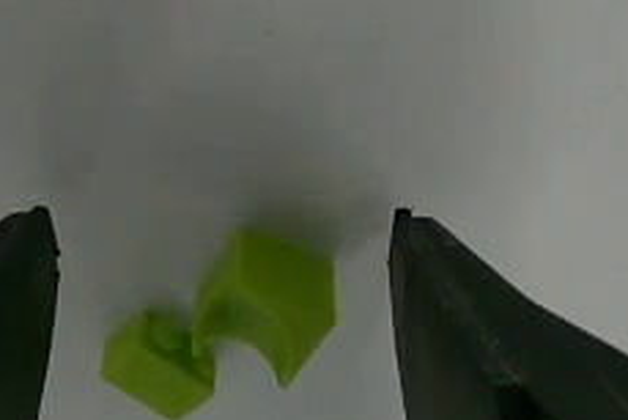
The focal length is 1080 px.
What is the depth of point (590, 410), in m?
0.080
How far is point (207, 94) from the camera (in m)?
0.145
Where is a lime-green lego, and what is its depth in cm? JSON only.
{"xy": [267, 297], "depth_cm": 15.5}
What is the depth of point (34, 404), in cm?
14.0
